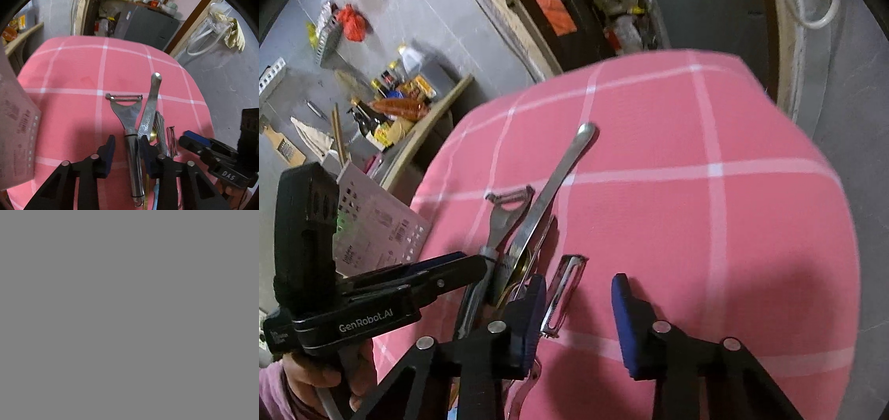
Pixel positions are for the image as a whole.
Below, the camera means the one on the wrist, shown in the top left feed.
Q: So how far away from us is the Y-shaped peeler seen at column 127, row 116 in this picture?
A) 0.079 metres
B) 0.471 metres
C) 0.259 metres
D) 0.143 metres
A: D
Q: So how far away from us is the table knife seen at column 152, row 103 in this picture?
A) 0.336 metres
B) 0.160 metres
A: B
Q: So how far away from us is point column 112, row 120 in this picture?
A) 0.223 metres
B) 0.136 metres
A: B
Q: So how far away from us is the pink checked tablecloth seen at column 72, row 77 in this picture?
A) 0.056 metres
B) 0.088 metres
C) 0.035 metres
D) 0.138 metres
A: D
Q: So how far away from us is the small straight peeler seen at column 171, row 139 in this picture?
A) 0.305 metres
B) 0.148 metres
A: B
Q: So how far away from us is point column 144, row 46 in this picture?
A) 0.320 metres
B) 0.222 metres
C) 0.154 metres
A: B
